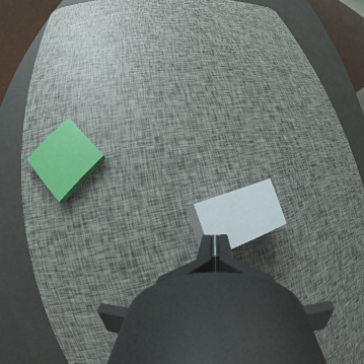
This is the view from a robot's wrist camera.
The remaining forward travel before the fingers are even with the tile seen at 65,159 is 30 mm.
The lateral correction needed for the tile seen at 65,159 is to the left.
